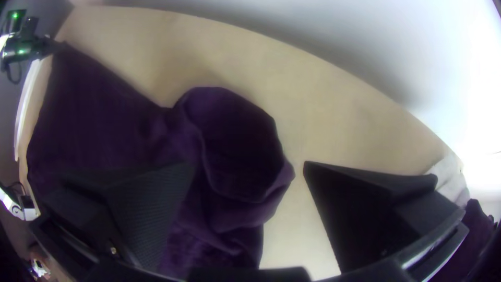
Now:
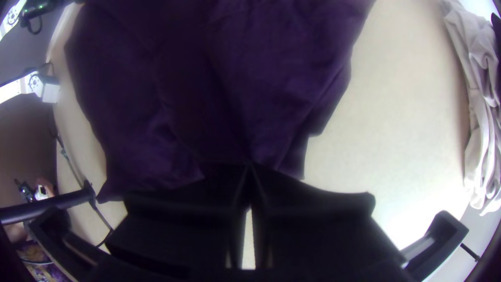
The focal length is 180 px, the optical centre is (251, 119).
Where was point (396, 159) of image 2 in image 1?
out of view
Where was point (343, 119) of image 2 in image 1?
out of view
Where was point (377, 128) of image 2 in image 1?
out of view
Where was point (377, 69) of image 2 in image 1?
out of view
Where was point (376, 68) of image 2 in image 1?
out of view
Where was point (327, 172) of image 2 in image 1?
out of view
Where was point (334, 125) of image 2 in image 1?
out of view
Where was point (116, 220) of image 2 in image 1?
out of view
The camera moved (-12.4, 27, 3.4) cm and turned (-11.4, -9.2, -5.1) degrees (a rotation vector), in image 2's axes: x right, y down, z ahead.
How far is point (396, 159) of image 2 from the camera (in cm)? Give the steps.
Match in image 1: out of view, so can't triangulate
Estimated depth ≈ 13.5 cm
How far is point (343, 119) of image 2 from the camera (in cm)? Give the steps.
Match in image 1: out of view, so can't triangulate
Estimated depth ≈ 14.8 cm
